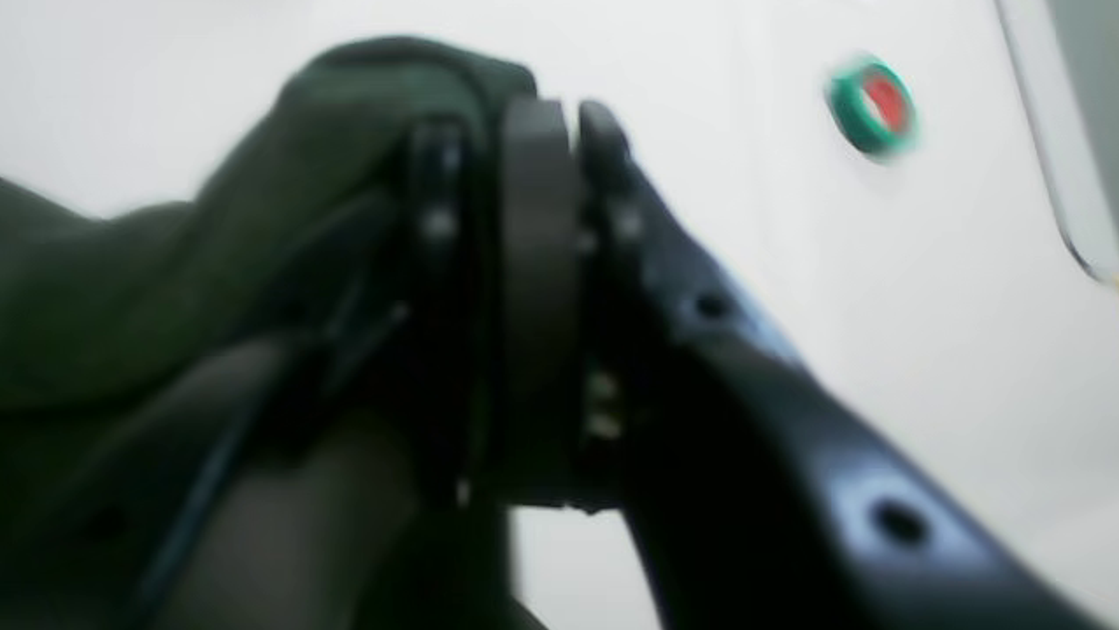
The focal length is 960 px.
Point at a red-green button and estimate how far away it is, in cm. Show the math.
Location: (869, 106)
Endpoints: (851, 68), (897, 151)
Size in pixels = sqrt((897 - 851)^2 + (151 - 68)^2) = 95 px
Actual size: about 5.1 cm
Distance from the camera = focal length * actual size / size in pixels = 960 * 5.1 / 95 = 51.5 cm
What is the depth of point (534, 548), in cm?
33.2
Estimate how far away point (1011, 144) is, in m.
0.599
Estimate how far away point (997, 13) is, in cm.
64.6
